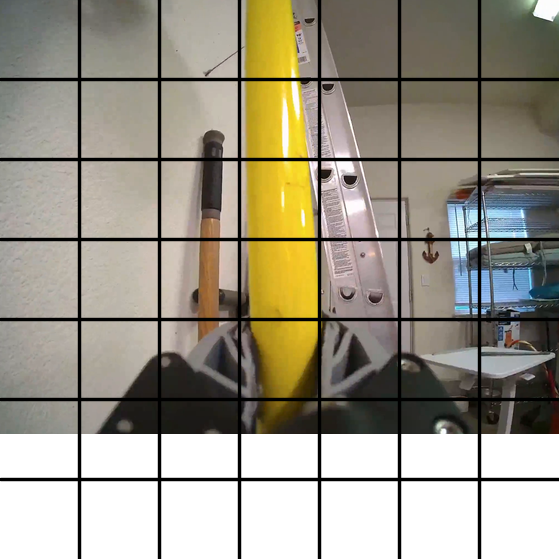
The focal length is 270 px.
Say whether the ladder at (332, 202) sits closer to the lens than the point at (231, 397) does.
no
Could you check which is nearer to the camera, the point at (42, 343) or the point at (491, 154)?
Of the point at (42, 343) and the point at (491, 154), the camera is closer to the point at (42, 343).
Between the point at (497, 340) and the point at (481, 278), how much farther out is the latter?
Relative to the camera, the point at (481, 278) is deeper than the point at (497, 340) by 0.62 m.
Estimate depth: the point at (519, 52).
The camera is separated from the point at (519, 52) by 2.10 m.
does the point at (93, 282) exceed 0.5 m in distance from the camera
no
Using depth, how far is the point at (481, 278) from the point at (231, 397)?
The straight-line distance between the point at (481, 278) and the point at (231, 397) is 3.34 m.
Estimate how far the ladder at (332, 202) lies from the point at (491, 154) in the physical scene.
The point at (491, 154) and the ladder at (332, 202) are 3.28 m apart.
